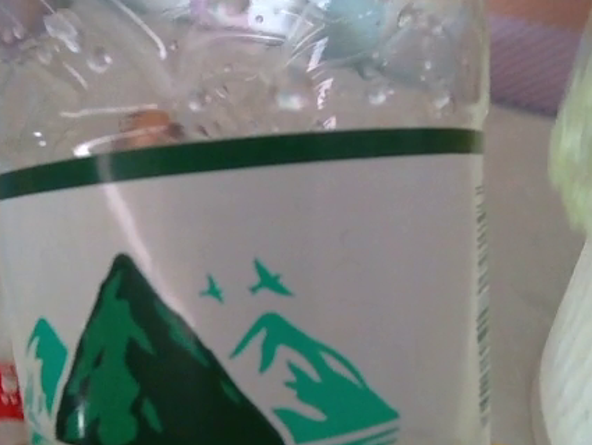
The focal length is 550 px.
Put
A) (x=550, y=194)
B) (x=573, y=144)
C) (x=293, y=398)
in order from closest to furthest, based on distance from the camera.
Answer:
(x=293, y=398) < (x=573, y=144) < (x=550, y=194)

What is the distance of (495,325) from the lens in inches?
16.35

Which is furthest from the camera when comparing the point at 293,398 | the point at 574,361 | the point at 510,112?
the point at 510,112

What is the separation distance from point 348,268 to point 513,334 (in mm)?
402

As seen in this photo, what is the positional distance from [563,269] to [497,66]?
8.27 inches

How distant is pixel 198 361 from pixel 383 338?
0.055 feet

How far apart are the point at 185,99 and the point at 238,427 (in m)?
0.031

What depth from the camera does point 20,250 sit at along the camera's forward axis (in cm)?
5.3

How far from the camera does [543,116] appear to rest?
0.532 m

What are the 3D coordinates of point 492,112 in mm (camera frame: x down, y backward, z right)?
(-104, -537, 187)

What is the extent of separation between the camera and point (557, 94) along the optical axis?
0.523 metres

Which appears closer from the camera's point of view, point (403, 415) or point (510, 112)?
point (403, 415)

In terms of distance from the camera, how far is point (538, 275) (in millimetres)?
433

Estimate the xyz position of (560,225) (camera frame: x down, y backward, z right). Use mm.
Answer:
(3, -456, 216)

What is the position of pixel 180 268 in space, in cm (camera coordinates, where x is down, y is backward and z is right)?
(0.4, -4.7, -1.0)

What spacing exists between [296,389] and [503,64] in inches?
21.42

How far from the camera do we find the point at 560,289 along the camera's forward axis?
16.73 inches

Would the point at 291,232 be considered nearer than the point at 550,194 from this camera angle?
Yes

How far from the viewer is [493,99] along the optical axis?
56.1 centimetres

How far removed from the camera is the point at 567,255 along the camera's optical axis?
43.9cm

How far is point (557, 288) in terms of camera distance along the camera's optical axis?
426mm

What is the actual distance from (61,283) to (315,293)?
0.024m
